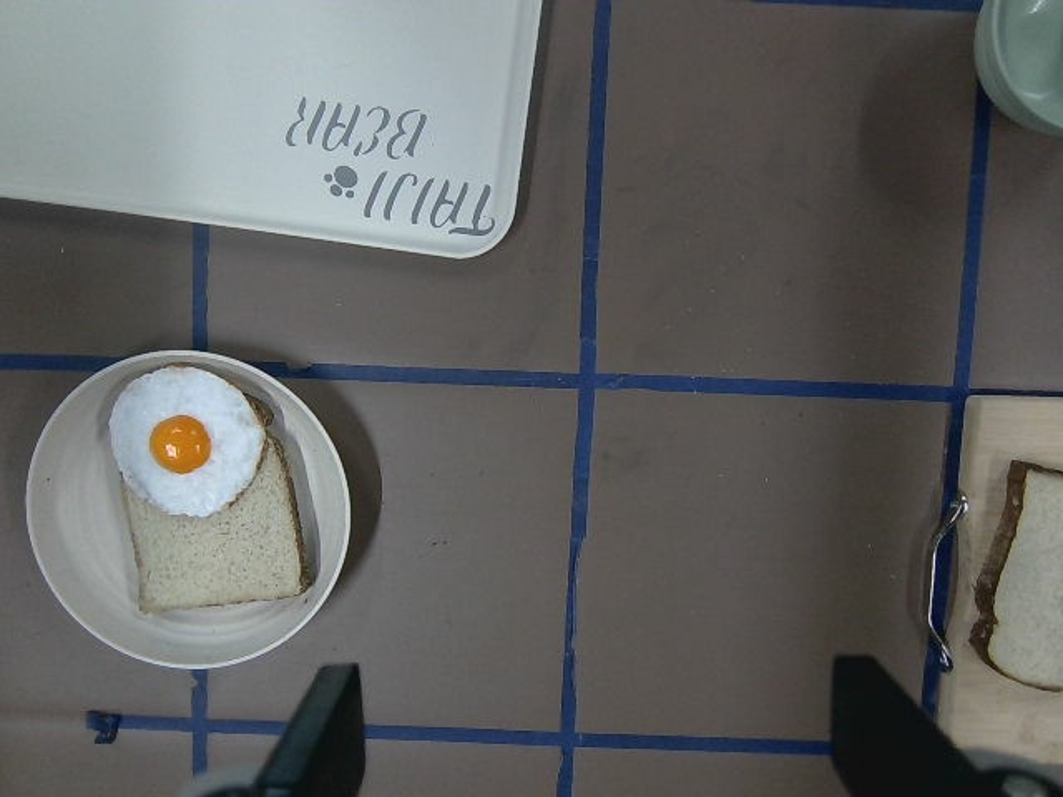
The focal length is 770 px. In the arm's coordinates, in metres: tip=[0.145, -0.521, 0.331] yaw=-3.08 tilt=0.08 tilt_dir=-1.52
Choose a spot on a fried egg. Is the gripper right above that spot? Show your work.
Fried egg: at (186, 430)
Spot straight below the gripper: (555, 470)
Offset right in the image ~ -0.221 m
Offset up in the image ~ 0.033 m
Image right, in the arm's axes = (cos(yaw), sin(yaw)) = (cos(-3.08), sin(-3.08)) = (-0.998, -0.062)
Image up, in the arm's axes = (-sin(yaw), cos(yaw)) = (0.062, -0.998)
Move = offset right * image right + offset up * image up = -0.221 * (-0.998, -0.062) + 0.033 * (0.062, -0.998) = (0.223, -0.019) m
Target = tip + move = (0.145, -0.521) + (0.223, -0.019) = (0.368, -0.540) m
Distance to move = sqrt(0.223**2 + (-0.019)**2) = 0.224 m
Lined up (within 0.02 m)? 0.224 >= 0.02, so no
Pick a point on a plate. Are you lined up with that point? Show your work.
Plate: at (75, 510)
Spot straight below the gripper: (555, 470)
Offset right in the image ~ -0.305 m
Offset up in the image ~ -0.017 m
Image right, in the arm's axes = (cos(yaw), sin(yaw)) = (cos(-3.08), sin(-3.08)) = (-0.998, -0.062)
Image up, in the arm's axes = (-sin(yaw), cos(yaw)) = (0.062, -0.998)
Move = offset right * image right + offset up * image up = -0.305 * (-0.998, -0.062) + (-0.017) * (0.062, -0.998) = (0.303, 0.036) m
Target = tip + move = (0.145, -0.521) + (0.303, 0.036) = (0.448, -0.485) m
Distance to move = sqrt(0.303**2 + 0.036**2) = 0.305 m
Lined up (within 0.02 m)? 0.305 >= 0.02, so no
